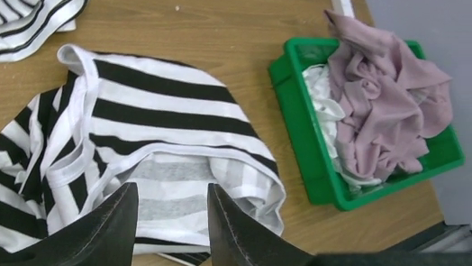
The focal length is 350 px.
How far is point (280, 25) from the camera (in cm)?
58.6
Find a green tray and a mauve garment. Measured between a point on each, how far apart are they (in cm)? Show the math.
Green tray: pixel (325, 186), depth ≈ 47.4 cm
Mauve garment: pixel (392, 94), depth ≈ 56.3 cm
Difference across the image ≈ 19.9 cm
Depth difference = 56.3 - 47.4 = 8.9 cm
Total distance = √(difference across the image² + depth difference²) = √(19.9² + 8.9²) = 21.8 cm
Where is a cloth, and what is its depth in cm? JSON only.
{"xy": [158, 124], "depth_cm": 37.0}
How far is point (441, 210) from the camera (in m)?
0.72
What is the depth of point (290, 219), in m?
0.49
